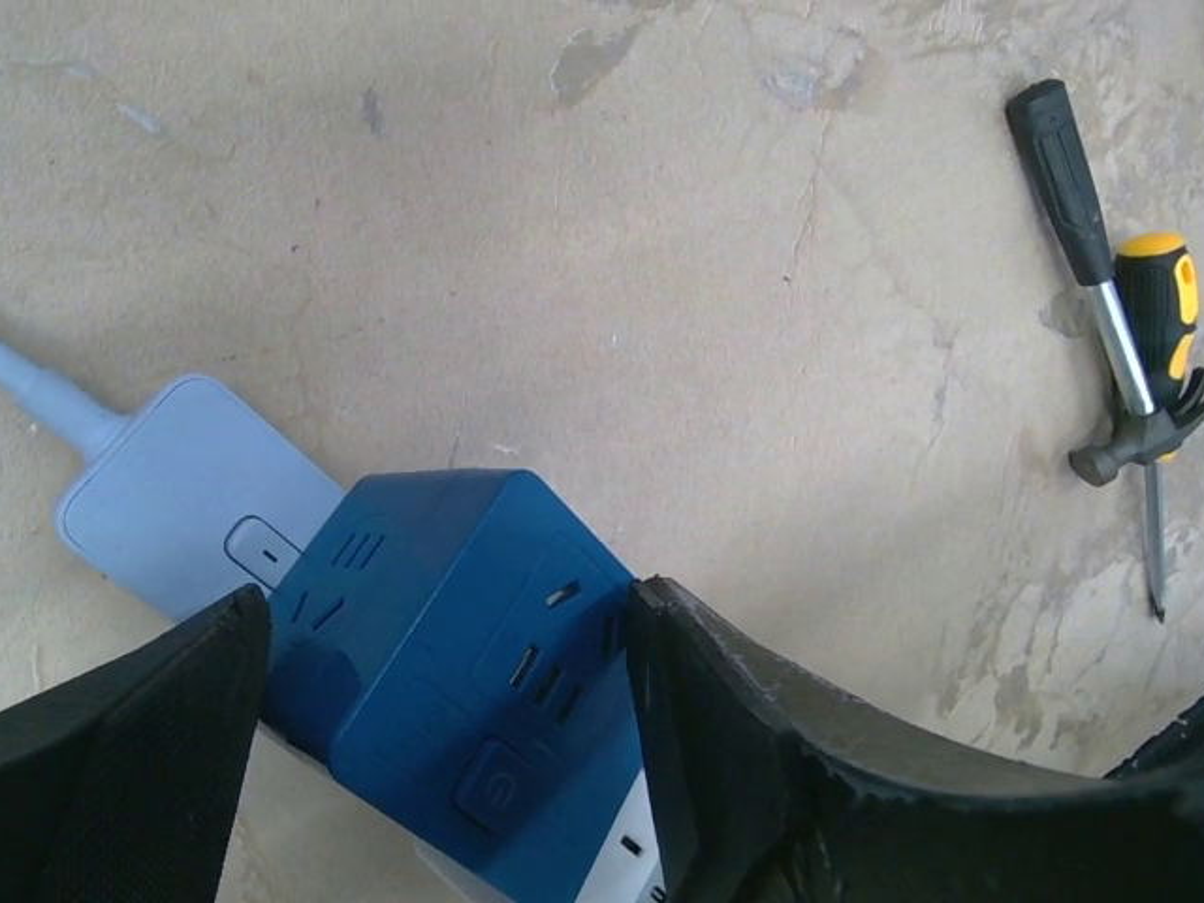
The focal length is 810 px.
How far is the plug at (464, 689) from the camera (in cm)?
13.2
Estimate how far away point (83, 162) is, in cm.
17.1
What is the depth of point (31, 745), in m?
0.075
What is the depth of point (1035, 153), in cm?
29.7
